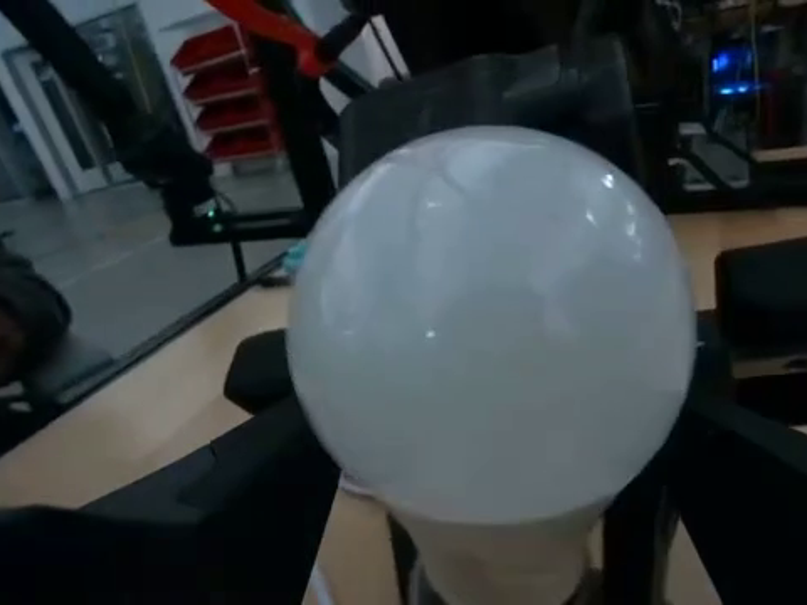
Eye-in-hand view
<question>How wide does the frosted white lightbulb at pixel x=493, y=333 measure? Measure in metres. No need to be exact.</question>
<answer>0.05</answer>
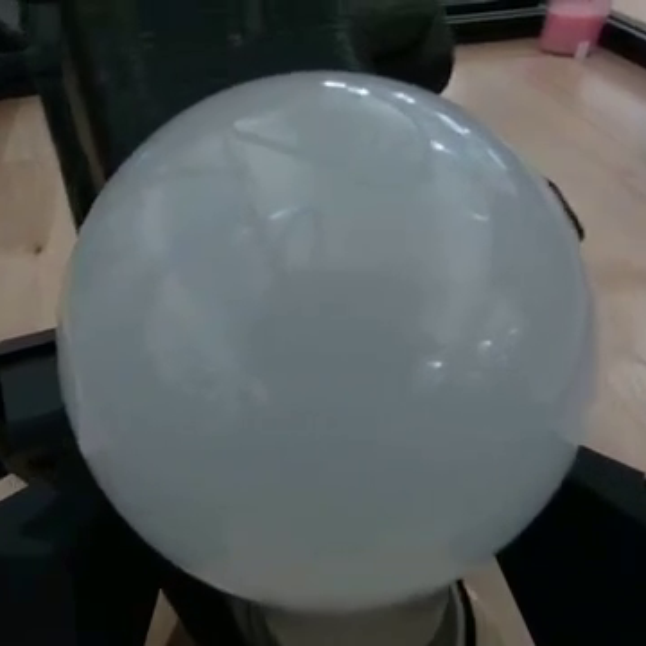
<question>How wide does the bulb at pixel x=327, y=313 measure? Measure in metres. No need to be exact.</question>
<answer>0.06</answer>
